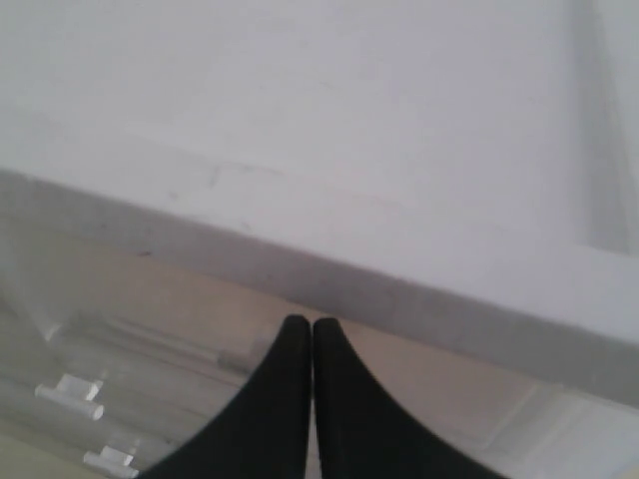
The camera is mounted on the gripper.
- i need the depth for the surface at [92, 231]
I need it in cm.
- 10.2 cm
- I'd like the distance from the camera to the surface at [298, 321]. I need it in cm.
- 11.0 cm
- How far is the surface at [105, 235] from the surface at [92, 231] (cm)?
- 0.3 cm
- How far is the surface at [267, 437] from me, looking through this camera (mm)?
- 68 mm
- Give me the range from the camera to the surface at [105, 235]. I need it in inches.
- 4.0 in
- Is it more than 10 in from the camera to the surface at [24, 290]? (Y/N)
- N
